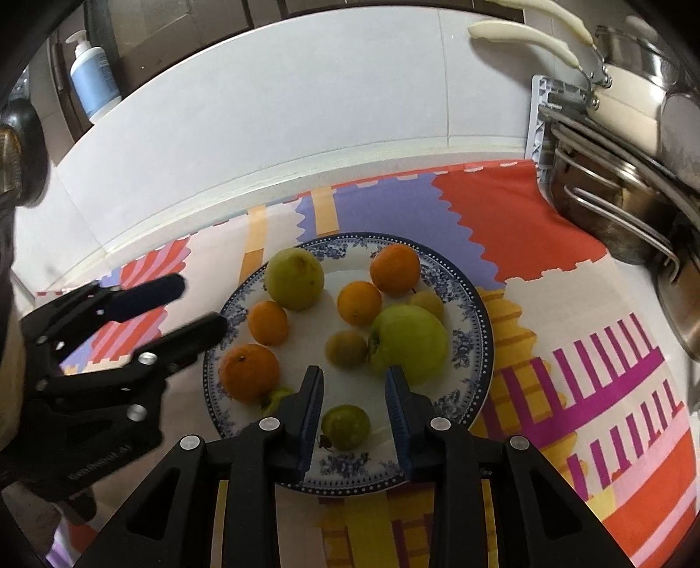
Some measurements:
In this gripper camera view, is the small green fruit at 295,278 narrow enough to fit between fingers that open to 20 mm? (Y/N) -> N
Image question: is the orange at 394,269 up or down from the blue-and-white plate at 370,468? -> up
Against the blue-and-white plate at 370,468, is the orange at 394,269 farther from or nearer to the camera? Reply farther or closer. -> farther
